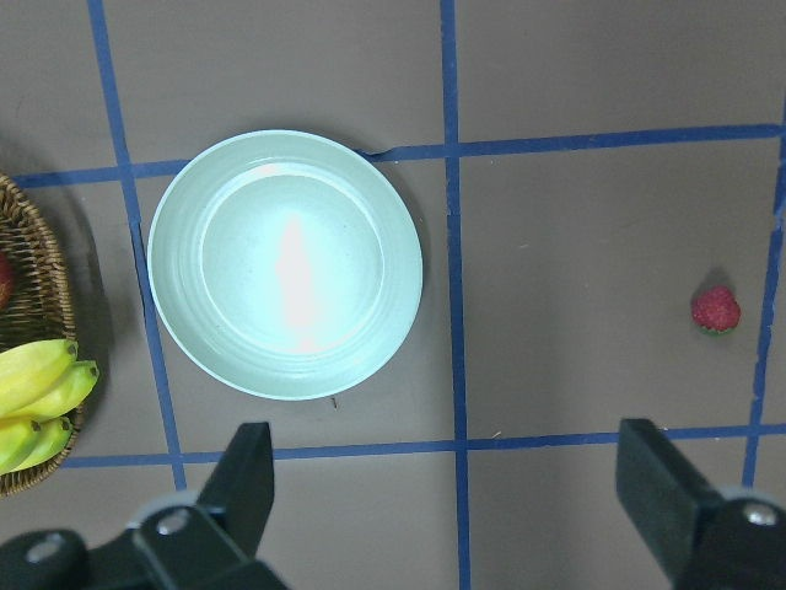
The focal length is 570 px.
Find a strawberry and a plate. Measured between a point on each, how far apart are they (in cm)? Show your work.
Strawberry: at (716, 307), depth ≈ 41.4 cm
Plate: at (285, 263), depth ≈ 42.8 cm
Offset across the image ≈ 31.6 cm
Depth offset = 42.8 - 41.4 = 1.4 cm
Total distance = sqrt(offset across the image^2 + depth offset^2) = sqrt(31.6^2 + 1.4^2) = 31.6 cm
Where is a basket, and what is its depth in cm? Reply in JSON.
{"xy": [39, 314], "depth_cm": 43.5}
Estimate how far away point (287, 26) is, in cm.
39.0
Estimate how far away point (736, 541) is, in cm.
9.2
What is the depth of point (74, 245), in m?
0.432
